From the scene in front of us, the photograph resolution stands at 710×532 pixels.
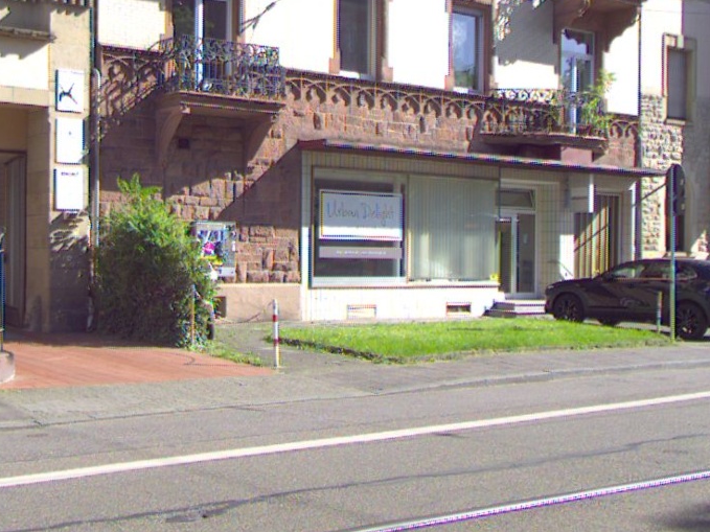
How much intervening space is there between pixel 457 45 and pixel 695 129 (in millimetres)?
7789

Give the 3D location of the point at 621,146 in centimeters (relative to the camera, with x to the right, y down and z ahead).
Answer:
(695, -308, 2893)

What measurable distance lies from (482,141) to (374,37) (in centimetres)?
399

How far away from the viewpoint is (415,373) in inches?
536

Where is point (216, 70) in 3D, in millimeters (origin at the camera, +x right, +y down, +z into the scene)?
(-2718, -3676, 19955)

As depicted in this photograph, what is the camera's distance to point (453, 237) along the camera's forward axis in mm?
24751

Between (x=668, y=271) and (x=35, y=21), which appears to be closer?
(x=35, y=21)

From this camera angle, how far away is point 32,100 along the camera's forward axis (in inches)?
698

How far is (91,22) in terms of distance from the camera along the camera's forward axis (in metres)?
18.3

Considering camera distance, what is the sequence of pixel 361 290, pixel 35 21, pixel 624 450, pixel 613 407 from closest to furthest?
pixel 624 450 → pixel 613 407 → pixel 35 21 → pixel 361 290

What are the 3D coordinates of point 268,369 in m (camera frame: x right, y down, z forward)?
(-1.13, 1.28, 13.28)

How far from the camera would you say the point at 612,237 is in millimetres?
29151

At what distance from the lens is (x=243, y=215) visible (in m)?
20.6

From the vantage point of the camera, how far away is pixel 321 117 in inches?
867

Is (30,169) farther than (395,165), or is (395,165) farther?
(395,165)

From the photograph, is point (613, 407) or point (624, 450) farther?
point (613, 407)

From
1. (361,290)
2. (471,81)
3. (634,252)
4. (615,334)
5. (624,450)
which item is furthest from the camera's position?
(634,252)

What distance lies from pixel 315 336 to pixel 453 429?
7206mm

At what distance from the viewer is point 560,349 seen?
55.5 feet

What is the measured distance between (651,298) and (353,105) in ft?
23.2

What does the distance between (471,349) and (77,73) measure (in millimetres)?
8292

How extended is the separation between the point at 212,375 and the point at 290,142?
9.66 m

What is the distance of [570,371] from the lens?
1485 centimetres
